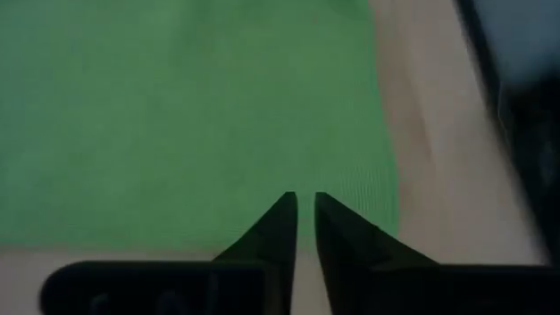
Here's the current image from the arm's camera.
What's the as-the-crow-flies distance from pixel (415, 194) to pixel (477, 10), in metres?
Taking depth into account, pixel (415, 194) and pixel (477, 10) are 0.190 m apart.
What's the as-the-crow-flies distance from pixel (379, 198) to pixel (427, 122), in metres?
Taking depth into account, pixel (379, 198) and pixel (427, 122) are 0.074 m apart.
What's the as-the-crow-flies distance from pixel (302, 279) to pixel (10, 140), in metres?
Taking depth into account, pixel (302, 279) and pixel (10, 140) are 0.197 m apart.
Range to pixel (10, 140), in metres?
Seen from the camera, pixel (10, 140) lies at a depth of 0.178 m.
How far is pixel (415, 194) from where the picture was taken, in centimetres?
The range from the camera to pixel (415, 194) is 19.7 cm.
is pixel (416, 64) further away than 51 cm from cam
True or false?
False
